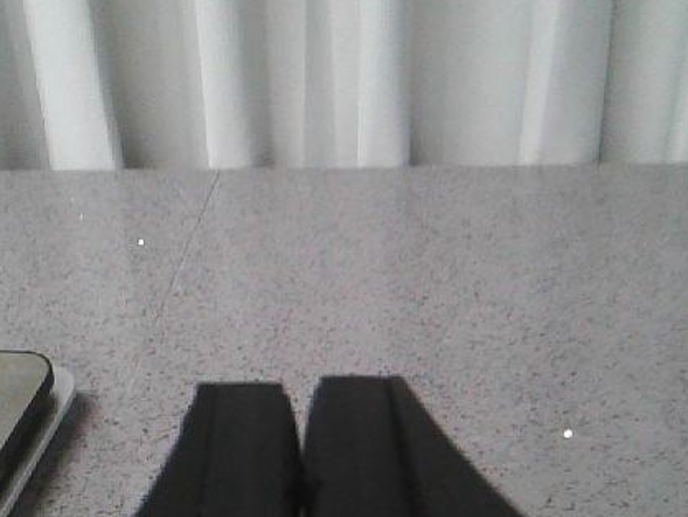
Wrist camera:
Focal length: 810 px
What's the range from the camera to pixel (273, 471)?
8.7 centimeters
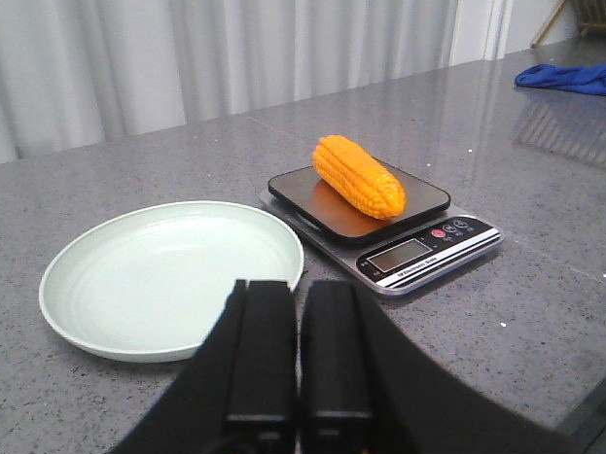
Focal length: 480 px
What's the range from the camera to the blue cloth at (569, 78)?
91.9 centimeters
